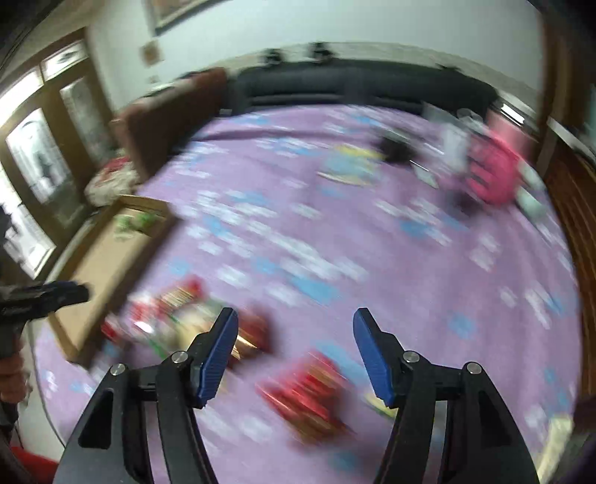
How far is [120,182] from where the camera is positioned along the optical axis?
1435mm

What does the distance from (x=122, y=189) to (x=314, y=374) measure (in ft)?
6.267

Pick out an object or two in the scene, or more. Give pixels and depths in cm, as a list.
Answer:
- red packet (309, 387): 15.8 cm

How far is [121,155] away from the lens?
6.055 feet

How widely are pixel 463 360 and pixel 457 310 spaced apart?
56 mm

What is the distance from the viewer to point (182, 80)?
1069 mm

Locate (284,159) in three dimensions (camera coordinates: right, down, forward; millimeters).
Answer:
(-21, -177, 416)

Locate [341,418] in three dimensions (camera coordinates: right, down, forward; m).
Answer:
(0.040, 0.143, 0.156)

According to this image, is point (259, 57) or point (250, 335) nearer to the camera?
point (250, 335)

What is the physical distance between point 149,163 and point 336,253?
4.512 ft

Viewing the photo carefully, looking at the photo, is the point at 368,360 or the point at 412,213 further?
the point at 412,213

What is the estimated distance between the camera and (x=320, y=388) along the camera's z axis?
6.28 inches

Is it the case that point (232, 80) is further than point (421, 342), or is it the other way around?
point (232, 80)

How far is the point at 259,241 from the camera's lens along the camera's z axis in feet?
0.956

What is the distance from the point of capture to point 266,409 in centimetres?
17.0

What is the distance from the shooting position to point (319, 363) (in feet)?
0.600

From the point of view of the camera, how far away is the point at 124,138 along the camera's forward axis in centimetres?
92.6

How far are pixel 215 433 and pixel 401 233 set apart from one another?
0.306 metres
